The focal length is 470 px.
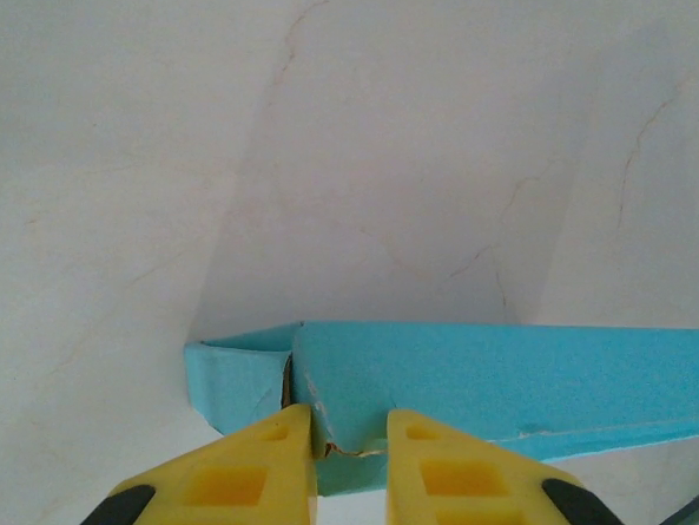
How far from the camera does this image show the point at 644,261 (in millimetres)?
352

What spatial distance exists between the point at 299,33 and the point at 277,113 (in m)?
0.05

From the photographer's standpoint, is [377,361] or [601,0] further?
[601,0]

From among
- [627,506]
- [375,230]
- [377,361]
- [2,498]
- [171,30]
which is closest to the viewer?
[377,361]

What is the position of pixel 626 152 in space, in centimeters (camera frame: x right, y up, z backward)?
(20.9, 8.3, -35.1)

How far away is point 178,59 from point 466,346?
7.19 inches

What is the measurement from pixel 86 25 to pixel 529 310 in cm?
28.1

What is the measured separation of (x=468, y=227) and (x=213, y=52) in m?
0.17

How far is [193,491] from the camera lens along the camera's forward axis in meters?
0.07

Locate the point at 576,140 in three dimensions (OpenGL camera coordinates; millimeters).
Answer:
(160, 85, -327)

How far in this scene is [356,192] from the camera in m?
0.25

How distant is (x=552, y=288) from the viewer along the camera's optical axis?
307 millimetres

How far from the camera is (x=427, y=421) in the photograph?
0.08 m

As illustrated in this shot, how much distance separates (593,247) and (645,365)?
209 mm

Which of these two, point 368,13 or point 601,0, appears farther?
point 601,0

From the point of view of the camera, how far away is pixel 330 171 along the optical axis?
0.24m

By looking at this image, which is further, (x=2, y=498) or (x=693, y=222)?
(x=693, y=222)

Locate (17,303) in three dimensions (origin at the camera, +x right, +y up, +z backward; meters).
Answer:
(-0.129, -0.016, -0.176)

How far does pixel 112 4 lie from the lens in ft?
0.65

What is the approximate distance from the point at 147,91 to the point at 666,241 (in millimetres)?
382

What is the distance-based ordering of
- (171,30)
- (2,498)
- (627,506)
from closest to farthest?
(2,498), (171,30), (627,506)

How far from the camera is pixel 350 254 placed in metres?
0.24

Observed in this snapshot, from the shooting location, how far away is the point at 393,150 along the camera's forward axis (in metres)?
0.26
